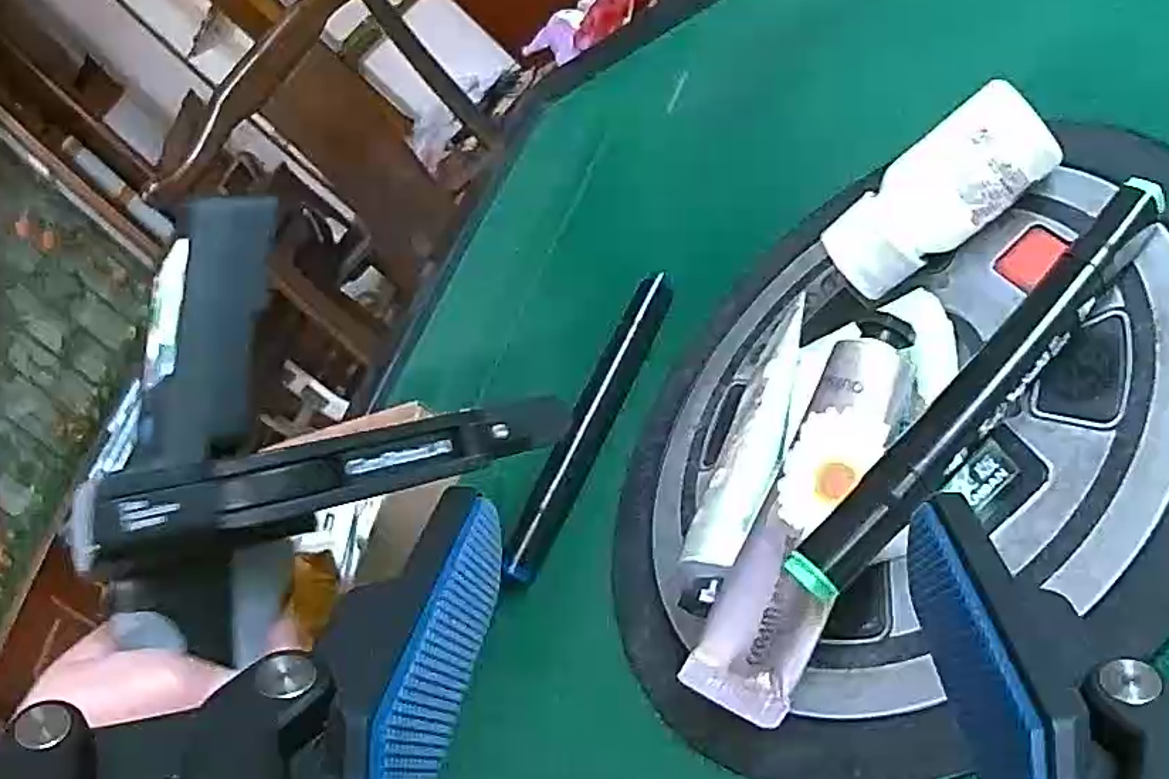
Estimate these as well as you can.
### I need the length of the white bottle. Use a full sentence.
Measured along its longest side, the white bottle is about 8.1cm.

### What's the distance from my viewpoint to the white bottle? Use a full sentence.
The camera's distance to the white bottle comes out to 25.8cm.

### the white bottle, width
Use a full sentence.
For the white bottle, the width is 3.3cm.

